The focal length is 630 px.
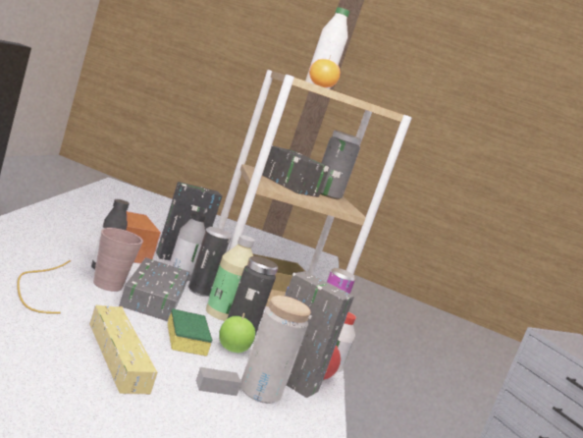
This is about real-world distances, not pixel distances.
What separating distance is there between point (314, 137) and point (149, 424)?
2.282 metres

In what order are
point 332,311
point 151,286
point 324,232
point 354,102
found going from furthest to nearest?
point 324,232 → point 354,102 → point 151,286 → point 332,311

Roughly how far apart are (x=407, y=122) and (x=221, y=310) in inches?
20.66

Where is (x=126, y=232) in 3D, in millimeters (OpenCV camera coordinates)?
(-310, 25, 1167)

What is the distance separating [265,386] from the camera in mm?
920

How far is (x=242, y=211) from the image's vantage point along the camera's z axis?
4.113ft

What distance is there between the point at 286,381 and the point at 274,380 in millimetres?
25

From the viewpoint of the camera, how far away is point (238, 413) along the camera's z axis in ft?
2.892

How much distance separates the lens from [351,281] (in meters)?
1.248

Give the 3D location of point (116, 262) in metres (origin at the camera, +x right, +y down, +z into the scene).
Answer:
(-0.312, 0.078, 1.110)

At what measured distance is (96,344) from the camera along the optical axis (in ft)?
3.057

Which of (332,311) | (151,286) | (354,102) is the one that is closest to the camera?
(332,311)

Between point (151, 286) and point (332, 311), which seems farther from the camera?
point (151, 286)

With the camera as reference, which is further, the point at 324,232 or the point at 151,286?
the point at 324,232

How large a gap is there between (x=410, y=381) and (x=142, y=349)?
2.168 meters

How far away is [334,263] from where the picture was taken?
6.105ft

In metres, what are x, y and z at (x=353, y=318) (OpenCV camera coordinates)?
(0.110, 0.176, 1.115)

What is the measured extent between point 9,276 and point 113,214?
220 millimetres

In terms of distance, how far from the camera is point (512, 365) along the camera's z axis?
2211mm

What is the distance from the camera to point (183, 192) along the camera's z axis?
135.6 cm

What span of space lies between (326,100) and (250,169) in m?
1.560

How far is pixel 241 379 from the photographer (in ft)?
3.109

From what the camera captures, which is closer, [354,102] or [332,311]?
[332,311]
